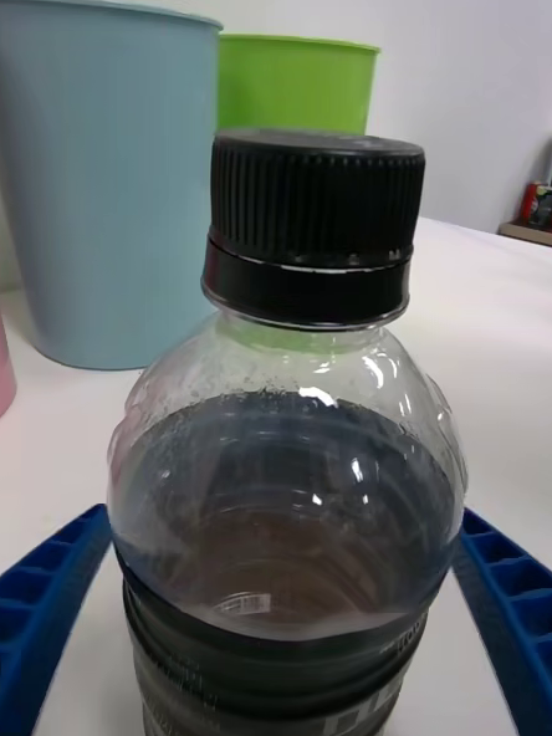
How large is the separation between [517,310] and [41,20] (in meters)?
0.47

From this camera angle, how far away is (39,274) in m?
0.33

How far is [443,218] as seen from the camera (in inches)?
42.26

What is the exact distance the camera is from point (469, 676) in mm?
182

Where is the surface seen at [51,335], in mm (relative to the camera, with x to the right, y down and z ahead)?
(-164, -24, 358)

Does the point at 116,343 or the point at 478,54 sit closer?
the point at 116,343

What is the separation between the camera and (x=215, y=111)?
342 millimetres

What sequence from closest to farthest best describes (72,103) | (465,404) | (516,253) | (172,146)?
1. (72,103)
2. (172,146)
3. (465,404)
4. (516,253)

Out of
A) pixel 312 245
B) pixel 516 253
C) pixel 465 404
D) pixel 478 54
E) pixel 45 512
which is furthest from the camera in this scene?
pixel 478 54

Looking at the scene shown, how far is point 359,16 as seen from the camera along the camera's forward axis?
65.6cm

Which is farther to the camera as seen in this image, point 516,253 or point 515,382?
point 516,253

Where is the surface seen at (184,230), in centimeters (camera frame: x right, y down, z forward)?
(-6.4, -9.6, 34.2)

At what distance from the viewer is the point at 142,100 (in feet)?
0.93

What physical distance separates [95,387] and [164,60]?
0.689ft

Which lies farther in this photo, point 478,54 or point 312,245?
point 478,54

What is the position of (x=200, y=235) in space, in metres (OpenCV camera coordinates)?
(-0.055, -0.096, 0.357)

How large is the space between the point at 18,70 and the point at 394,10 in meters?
0.64

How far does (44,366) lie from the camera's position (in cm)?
36.5

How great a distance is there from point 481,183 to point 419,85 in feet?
1.35

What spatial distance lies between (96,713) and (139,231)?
26.0cm

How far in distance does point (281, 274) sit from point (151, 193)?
0.820ft

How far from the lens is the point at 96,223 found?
1.013ft

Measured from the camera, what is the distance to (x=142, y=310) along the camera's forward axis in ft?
1.14
